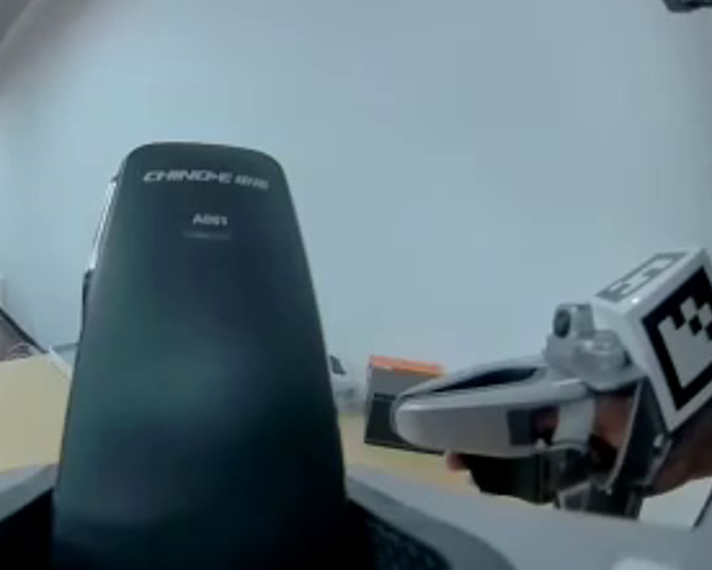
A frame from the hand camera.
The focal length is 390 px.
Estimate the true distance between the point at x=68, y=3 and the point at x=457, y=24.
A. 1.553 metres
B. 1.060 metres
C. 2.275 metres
C
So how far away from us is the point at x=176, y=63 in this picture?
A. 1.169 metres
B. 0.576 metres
A
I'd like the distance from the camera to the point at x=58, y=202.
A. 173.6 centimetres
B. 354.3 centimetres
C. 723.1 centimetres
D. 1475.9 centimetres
A
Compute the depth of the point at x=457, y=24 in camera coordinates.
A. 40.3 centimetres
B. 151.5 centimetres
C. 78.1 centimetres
C
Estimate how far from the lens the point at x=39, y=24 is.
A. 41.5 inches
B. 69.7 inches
B
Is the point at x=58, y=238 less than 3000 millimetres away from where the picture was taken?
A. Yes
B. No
A
